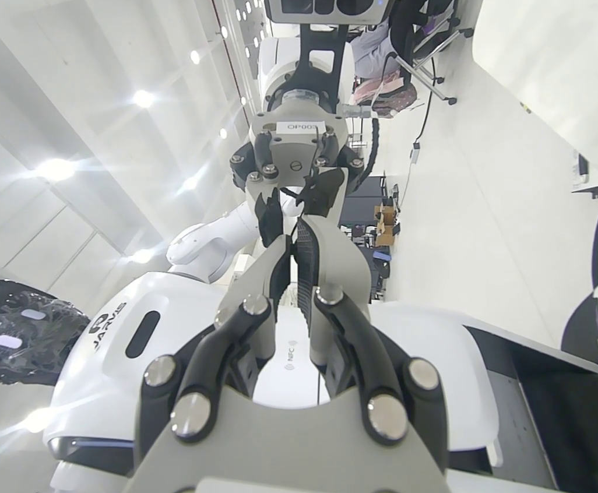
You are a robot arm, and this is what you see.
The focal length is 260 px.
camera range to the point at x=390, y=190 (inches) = 183.4
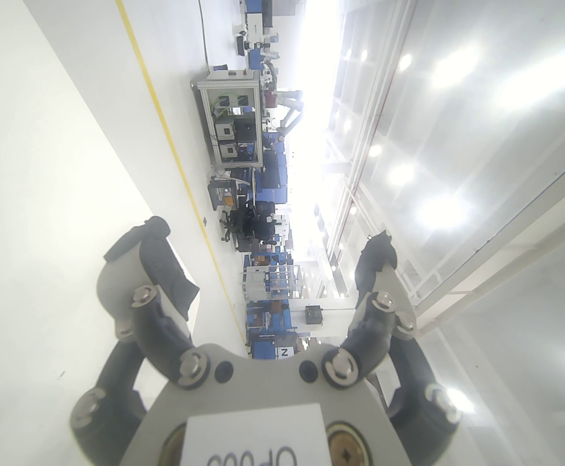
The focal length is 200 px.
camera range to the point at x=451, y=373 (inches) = 189.0
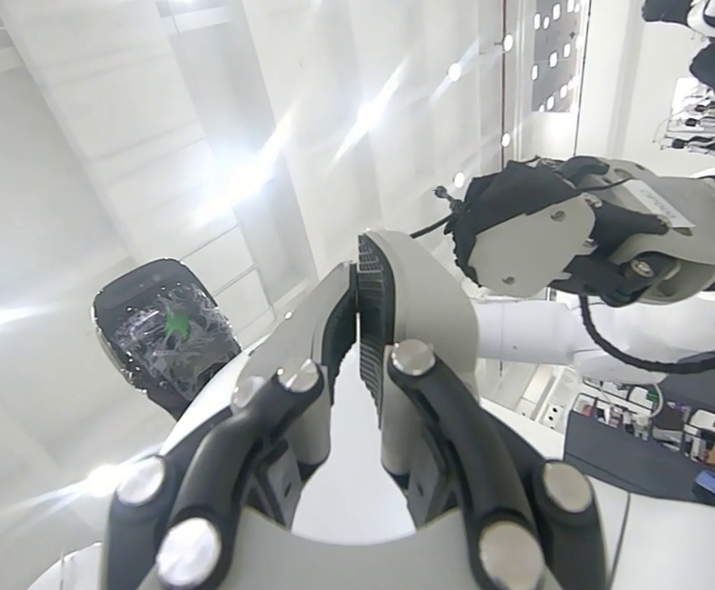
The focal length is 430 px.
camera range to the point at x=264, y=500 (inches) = 3.0
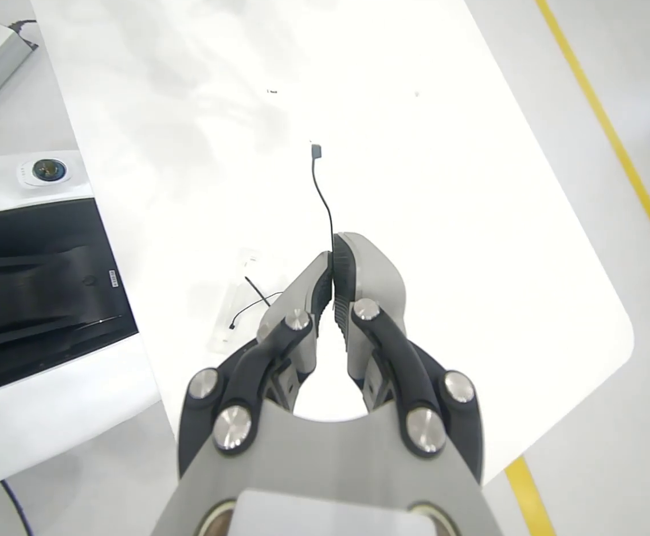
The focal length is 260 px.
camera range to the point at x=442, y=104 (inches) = 13.8
